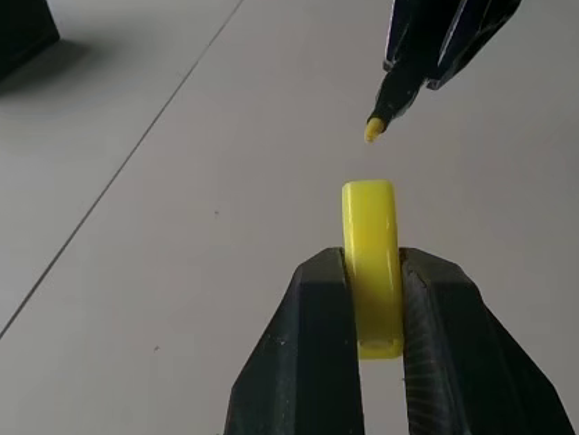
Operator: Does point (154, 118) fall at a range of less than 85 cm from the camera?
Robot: yes
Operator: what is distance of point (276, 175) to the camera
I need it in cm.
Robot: Depth: 30.1 cm.
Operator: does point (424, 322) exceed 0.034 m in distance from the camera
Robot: yes
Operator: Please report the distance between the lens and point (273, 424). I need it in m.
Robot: The camera is 0.060 m from point (273, 424).
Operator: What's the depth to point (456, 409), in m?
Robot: Depth: 0.060 m.
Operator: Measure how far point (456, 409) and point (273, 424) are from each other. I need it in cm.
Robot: Somewhere around 2.0 cm.
